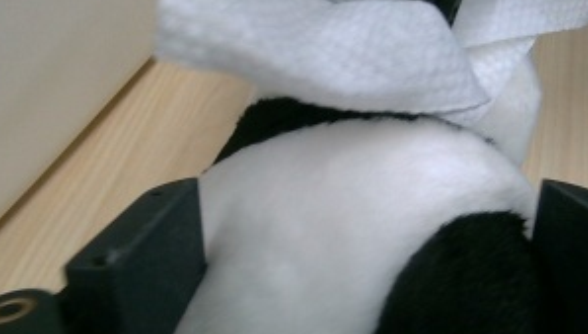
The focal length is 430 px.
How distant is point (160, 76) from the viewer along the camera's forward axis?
0.290 metres

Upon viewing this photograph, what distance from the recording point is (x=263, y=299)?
9.8 cm

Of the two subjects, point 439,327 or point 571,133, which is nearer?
point 439,327

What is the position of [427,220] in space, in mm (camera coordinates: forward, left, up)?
(90, -29, -12)

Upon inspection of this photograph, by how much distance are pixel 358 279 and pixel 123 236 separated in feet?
0.149

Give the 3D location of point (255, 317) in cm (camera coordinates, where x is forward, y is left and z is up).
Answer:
(9.3, 0.8, -3.3)

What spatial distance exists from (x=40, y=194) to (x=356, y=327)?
23.0 centimetres

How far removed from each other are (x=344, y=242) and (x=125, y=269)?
55 millimetres

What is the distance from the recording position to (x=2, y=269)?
0.234m

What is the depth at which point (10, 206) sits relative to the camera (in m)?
0.241

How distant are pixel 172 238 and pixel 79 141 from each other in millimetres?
220

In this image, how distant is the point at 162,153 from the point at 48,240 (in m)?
0.076

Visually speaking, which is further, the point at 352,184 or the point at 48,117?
the point at 48,117

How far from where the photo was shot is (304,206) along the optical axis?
115 millimetres

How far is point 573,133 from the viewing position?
0.812ft

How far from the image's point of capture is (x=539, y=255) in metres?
0.087

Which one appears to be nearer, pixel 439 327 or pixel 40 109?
pixel 439 327

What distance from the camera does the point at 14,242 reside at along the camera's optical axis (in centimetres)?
24.1

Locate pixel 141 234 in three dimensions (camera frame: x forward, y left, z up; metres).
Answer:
(0.070, 0.024, -0.011)

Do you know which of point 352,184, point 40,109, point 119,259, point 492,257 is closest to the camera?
point 119,259

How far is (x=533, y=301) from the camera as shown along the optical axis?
78 mm

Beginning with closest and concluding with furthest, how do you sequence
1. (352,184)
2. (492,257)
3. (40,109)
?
(492,257)
(352,184)
(40,109)

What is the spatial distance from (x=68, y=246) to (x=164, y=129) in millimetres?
84
